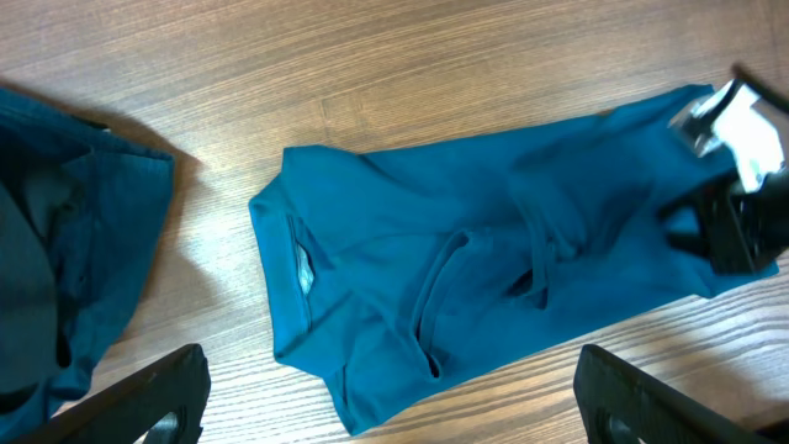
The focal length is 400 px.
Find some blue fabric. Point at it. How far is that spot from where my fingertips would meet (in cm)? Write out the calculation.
Where the fingertips would meet: pixel (391, 364), depth ≈ 9.5 cm
Blue fabric: pixel (481, 239), depth ≈ 37.5 cm
Ahead = object depth - fingertip depth = 37.5 - 9.5 = 28.0 cm
Right of the fingertips ≈ 8.1 cm
Down from the fingertips ≈ -1.8 cm
Distance = √(ahead² + right² + down²) = √(28.0² + 8.1² + (-1.8)²) = 29.2 cm
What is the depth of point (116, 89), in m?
0.370
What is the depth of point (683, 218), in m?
0.357
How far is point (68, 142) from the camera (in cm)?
29.6
